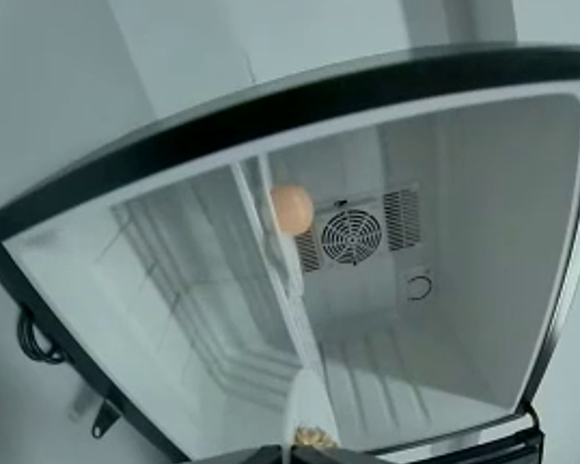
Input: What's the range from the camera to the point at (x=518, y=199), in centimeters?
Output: 26 centimeters
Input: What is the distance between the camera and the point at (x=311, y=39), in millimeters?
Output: 650 millimeters
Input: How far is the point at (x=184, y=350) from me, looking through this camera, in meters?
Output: 0.40 meters
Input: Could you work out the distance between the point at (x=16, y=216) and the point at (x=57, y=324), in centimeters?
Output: 10 centimeters
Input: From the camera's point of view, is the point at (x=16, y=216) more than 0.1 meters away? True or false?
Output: true
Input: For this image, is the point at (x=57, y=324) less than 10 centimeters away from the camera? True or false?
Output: false
